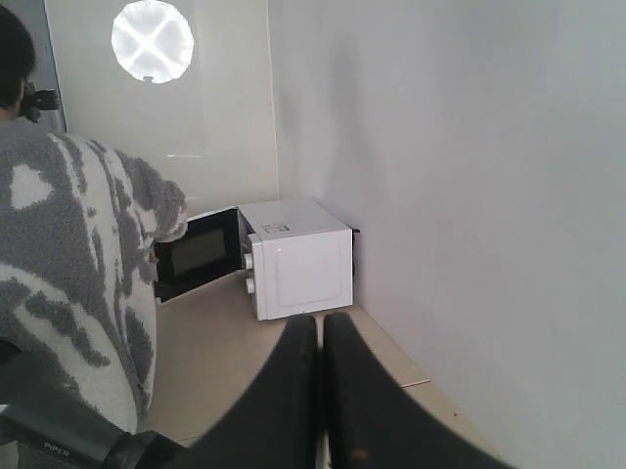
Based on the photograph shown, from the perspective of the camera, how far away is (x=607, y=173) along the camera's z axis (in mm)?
606

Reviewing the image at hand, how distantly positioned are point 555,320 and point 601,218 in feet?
0.614

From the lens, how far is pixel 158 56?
2.013 m

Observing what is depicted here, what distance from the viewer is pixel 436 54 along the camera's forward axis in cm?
92.1

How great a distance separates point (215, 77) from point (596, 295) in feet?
5.867

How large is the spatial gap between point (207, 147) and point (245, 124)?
0.198 metres

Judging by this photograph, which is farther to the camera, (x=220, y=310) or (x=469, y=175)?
(x=220, y=310)

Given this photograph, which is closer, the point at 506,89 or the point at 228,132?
the point at 506,89

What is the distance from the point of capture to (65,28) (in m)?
1.909

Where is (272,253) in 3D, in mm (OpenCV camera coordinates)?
(-112, 109, 1387)

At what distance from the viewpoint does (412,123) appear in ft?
3.432

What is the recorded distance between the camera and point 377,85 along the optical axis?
1179mm

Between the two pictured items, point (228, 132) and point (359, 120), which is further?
point (228, 132)

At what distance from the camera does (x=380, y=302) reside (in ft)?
4.434

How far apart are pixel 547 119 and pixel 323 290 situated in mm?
909

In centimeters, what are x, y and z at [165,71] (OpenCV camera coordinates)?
(-61.0, -60.5, 203.5)

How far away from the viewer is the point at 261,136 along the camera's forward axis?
2.205 meters

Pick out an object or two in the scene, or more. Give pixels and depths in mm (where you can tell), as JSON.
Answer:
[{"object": "grey patterned sweater", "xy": [68, 283]}, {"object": "white microwave", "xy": [298, 259], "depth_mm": 1416}]
